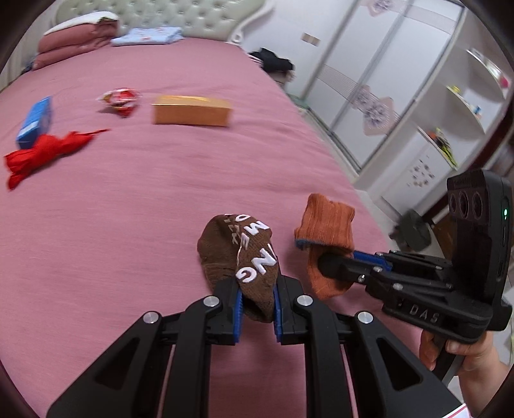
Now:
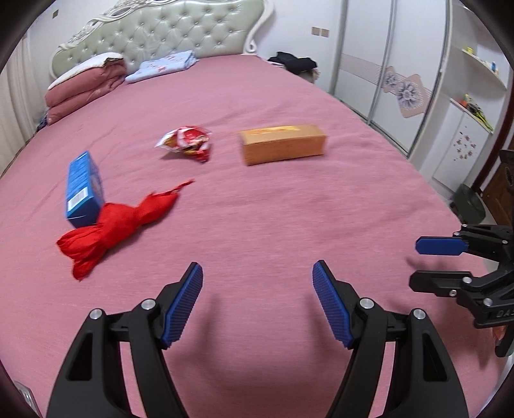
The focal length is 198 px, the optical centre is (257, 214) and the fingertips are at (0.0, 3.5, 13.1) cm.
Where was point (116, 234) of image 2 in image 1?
[42, 156]
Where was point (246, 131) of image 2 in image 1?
[163, 96]
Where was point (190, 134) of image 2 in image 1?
[124, 94]
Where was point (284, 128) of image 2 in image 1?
[196, 98]
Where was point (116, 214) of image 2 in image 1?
[44, 141]
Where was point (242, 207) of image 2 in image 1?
[133, 151]
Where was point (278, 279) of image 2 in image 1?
[128, 203]
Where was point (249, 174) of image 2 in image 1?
[152, 129]
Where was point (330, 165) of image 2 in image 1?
[229, 135]
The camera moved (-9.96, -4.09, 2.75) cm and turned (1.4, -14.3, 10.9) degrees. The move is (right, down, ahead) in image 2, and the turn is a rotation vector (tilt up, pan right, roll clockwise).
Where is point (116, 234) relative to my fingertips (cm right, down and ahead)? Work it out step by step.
Match in image 1: (42, 156)
Lens distortion: too large to triangulate
Depth by eye ≈ 16.1 cm
Right of the camera ≈ -14.2 cm
Down from the camera ≈ 2.0 cm
Offset = (right, down, depth) - fingertips = (-14.2, 2.0, 16.1) - (0.0, 3.5, 13.1) = (-14.2, -1.5, 3.0) cm
Between the fingers? no
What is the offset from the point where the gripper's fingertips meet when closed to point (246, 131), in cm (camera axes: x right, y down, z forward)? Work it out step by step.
Match in image 1: (163, 96)
Lens distortion: too large to triangulate
Depth by eye ≈ 25.2 cm
Right of the camera ≈ -1.5 cm
Down from the camera ≈ -11.3 cm
Offset = (right, down, depth) - fingertips = (-1.5, -11.3, 25.2) - (0.0, 3.5, 13.1) = (-1.5, -14.8, 12.1) cm
Between the fingers? no
